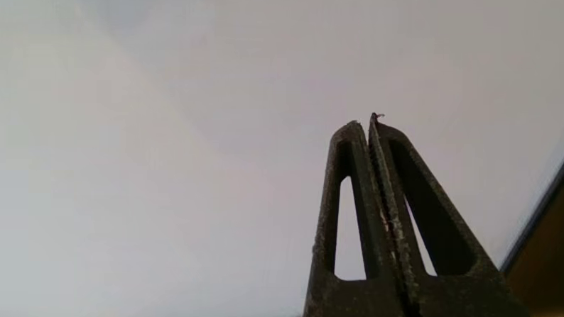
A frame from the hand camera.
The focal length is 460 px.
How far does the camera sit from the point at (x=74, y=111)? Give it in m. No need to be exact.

approximately 0.37 m

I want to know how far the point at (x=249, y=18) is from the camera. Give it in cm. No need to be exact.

approximately 32 cm

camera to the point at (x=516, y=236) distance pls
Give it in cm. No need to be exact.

approximately 58 cm

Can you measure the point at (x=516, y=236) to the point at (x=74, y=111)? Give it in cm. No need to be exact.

approximately 53 cm

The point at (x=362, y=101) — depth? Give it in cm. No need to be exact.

approximately 38 cm

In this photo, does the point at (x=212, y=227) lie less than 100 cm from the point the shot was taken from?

yes

